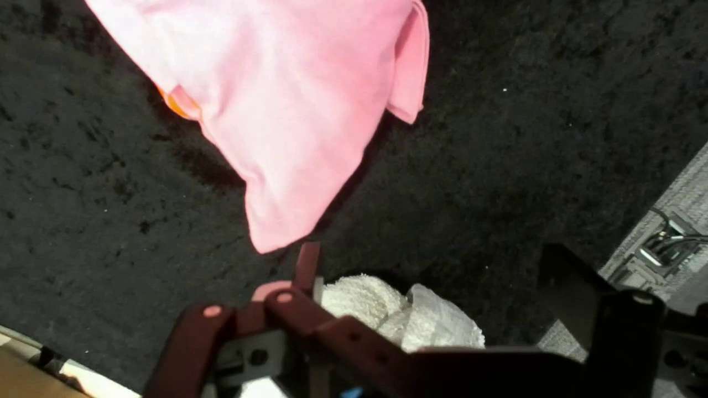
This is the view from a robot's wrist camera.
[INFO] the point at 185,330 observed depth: 100 millimetres
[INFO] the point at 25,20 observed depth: 217 millimetres
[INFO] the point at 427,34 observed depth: 176 millimetres
